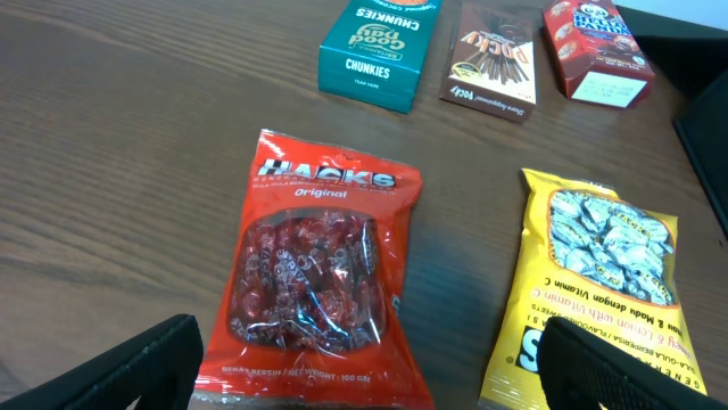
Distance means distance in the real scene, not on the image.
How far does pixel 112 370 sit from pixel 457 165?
250mm

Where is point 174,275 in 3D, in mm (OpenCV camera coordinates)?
(-105, 38, 202)

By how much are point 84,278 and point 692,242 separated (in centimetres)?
39.5

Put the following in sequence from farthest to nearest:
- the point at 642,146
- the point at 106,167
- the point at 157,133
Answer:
the point at 642,146 → the point at 157,133 → the point at 106,167

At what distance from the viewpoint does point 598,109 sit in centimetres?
34.8

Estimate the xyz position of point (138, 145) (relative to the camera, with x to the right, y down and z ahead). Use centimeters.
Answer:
(-15.6, -4.1, 24.9)

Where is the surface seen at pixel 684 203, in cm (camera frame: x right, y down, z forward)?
(25.2, -0.2, 29.1)

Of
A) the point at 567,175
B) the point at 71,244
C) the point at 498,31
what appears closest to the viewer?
the point at 71,244

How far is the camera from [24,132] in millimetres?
242

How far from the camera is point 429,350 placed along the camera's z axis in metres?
0.197

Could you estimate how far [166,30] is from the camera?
0.328 metres

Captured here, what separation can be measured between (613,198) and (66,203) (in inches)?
13.76

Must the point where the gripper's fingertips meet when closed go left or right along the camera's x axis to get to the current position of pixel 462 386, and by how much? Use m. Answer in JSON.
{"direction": "right", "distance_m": 0.050}

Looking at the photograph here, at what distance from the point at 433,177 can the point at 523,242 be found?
7.6cm

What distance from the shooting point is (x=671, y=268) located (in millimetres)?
222

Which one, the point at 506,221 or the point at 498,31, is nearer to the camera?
the point at 506,221

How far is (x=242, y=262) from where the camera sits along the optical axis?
0.185 m

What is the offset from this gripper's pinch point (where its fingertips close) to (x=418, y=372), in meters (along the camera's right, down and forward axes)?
(0.024, 0.042, 0.071)

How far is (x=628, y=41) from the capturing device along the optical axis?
348mm

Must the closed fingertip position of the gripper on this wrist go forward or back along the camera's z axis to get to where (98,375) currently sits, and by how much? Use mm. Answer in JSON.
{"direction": "back", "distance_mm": 33}

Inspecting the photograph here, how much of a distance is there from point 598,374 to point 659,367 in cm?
16.1

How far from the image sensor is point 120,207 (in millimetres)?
221

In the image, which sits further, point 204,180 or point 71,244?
point 204,180

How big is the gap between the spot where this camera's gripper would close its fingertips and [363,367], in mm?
74

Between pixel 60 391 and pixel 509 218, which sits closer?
pixel 60 391

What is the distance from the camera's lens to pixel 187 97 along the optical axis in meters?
0.283

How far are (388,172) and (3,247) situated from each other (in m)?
0.221
